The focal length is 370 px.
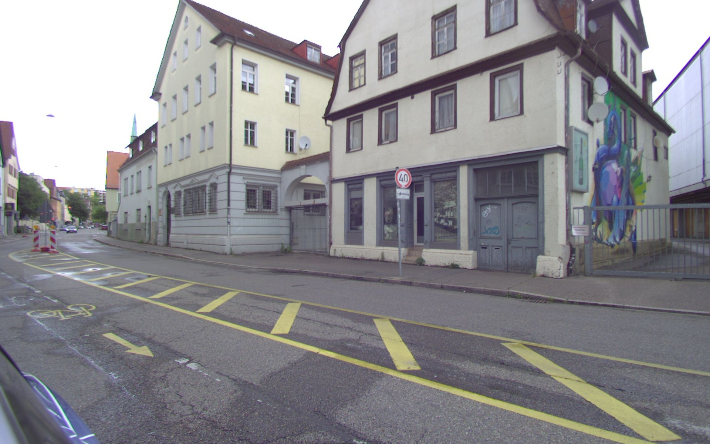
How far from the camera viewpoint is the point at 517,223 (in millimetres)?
11563

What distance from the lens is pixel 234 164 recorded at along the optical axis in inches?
753

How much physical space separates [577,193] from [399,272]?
598cm

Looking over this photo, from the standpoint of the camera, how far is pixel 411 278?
1030cm

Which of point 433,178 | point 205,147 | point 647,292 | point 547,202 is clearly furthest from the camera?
point 205,147

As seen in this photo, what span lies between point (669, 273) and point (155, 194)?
97.7 feet

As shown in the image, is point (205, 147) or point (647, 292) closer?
point (647, 292)

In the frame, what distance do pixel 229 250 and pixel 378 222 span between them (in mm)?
8259

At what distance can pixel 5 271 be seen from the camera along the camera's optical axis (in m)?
12.7

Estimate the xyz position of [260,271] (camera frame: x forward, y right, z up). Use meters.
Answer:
(13.45, -3.25, -1.79)

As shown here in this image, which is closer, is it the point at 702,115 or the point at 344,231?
the point at 344,231

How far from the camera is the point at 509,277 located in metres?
10.6

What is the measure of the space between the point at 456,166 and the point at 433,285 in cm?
487

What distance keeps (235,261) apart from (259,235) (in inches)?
145

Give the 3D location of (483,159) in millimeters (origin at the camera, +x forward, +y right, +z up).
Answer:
(12057, 4361, 1939)

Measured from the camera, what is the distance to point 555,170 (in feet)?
34.5

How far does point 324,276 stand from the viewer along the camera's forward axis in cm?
1192

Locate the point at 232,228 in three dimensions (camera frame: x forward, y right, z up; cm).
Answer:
(1916, -610, -37)

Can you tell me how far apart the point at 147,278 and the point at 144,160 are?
23.9 meters

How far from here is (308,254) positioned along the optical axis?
19.8 metres

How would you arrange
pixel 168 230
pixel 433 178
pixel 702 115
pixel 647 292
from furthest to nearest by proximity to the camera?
pixel 702 115 > pixel 168 230 > pixel 433 178 > pixel 647 292

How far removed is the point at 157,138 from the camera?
27.4m

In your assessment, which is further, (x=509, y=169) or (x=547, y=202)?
(x=509, y=169)
